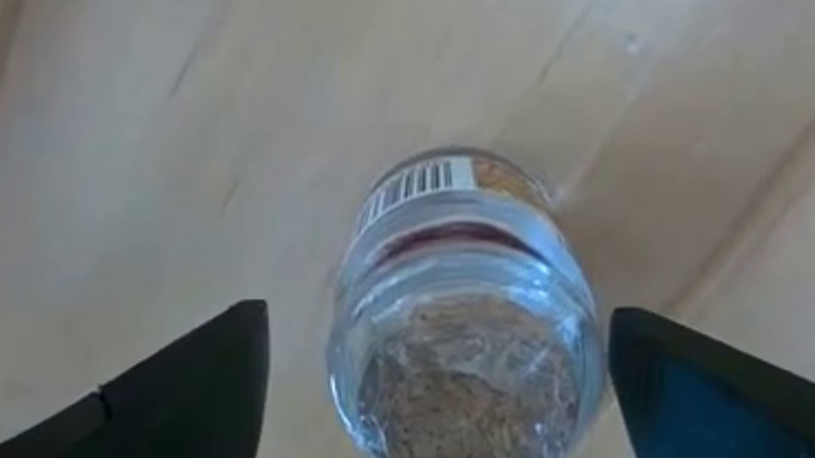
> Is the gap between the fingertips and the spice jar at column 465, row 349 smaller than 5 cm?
yes
